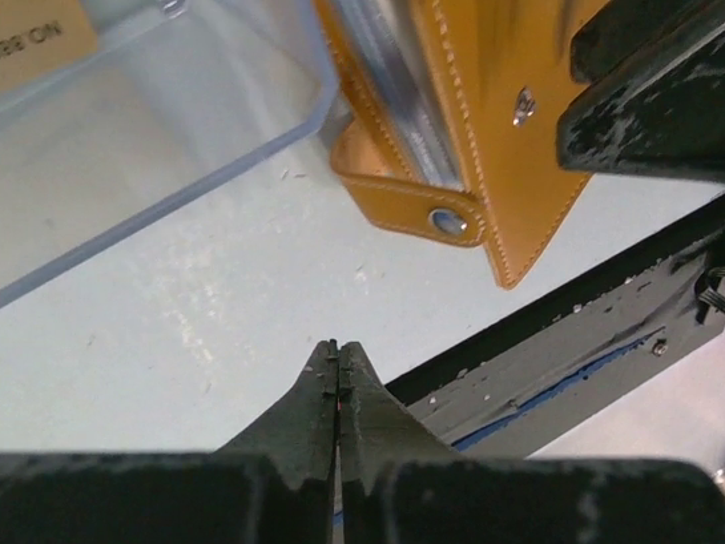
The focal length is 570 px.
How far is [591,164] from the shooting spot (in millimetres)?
119

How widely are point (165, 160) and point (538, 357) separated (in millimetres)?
215

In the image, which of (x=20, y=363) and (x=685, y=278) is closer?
(x=20, y=363)

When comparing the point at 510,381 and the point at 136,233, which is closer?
the point at 136,233

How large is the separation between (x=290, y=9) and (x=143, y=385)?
0.385 feet

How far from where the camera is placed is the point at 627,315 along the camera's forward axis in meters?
0.312

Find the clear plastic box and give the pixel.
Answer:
(111, 162)

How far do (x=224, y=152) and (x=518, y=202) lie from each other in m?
0.077

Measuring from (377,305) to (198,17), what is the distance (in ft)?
0.380

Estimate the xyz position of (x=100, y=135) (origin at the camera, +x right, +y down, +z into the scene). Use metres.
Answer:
(-0.059, -0.031, 0.126)

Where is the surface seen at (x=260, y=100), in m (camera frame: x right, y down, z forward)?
(-0.025, -0.042, 0.140)

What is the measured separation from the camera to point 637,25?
13.4 centimetres

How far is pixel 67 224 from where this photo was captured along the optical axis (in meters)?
0.134

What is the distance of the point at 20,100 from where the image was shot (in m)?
0.114

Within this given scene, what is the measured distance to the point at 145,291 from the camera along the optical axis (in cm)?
15.6

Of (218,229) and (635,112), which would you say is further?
(218,229)

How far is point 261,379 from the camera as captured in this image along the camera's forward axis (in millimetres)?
201

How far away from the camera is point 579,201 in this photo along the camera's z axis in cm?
23.2

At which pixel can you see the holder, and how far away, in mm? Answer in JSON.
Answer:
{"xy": [483, 83], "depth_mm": 119}
